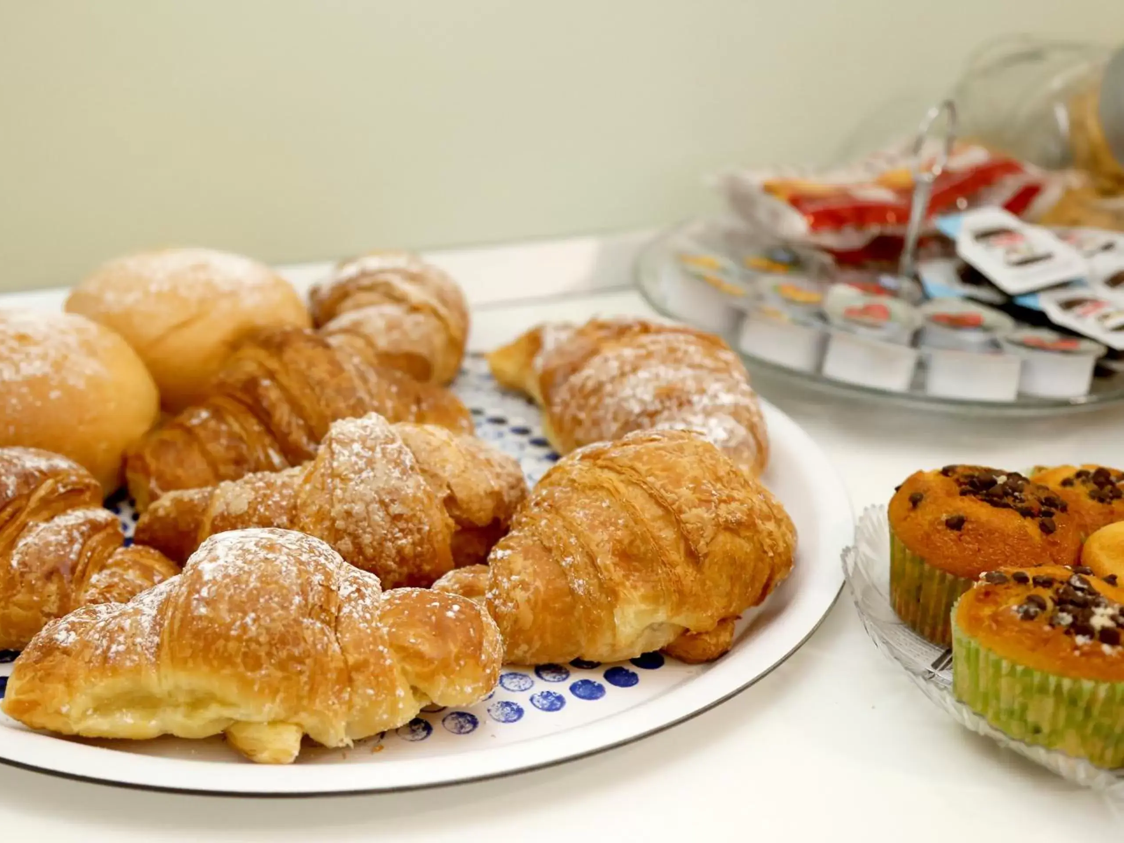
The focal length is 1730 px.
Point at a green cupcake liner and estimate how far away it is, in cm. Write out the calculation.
Position in the image: (923, 593)
Endpoints: (891, 531), (949, 646)
Size in the image = sqrt((949 - 891)^2 + (646 - 531)^2) = 129 px
Physical size ≈ 4.1 cm
Distance = focal length * physical size / size in the image = 1730 * 4.1 / 129 = 55.0 cm
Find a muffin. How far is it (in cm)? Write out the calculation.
Position in the image: (969, 538)
Endpoints: (891, 576), (1057, 494)
Size in the image = sqrt((1057 - 891)^2 + (576 - 494)^2) = 185 px
Physical size ≈ 5.8 cm
Distance = focal length * physical size / size in the image = 1730 * 5.8 / 185 = 54.2 cm
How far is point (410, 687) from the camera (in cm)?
50.3
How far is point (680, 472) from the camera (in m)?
0.55
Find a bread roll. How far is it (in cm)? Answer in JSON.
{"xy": [9, 394], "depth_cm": 60.4}
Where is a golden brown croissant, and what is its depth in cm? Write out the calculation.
Position in the image: (256, 652)
Endpoints: (15, 672), (497, 636)
Size in the image = sqrt((497 - 15)^2 + (672 - 636)^2) = 483 px
Physical size ≈ 13.8 cm
Distance = focal length * physical size / size in the image = 1730 * 13.8 / 483 = 49.4 cm
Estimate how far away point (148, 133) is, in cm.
76.5
